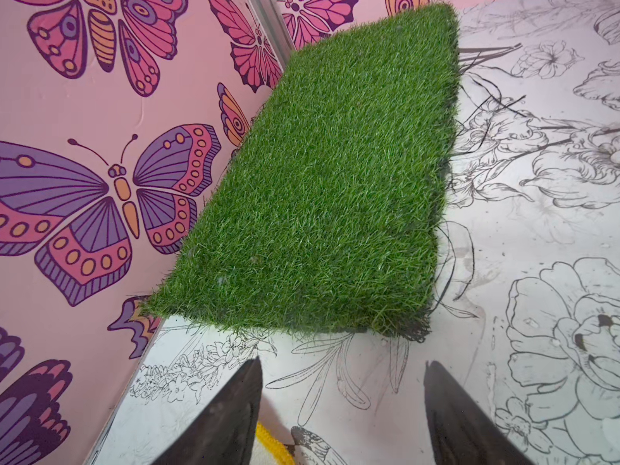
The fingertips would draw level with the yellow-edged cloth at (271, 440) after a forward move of 31 millimeters.
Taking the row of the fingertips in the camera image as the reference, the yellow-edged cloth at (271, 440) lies below it.
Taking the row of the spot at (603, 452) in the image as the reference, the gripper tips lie above it.
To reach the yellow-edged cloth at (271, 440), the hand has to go left.
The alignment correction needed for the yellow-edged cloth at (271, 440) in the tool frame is 47 millimeters left and 106 millimeters down.
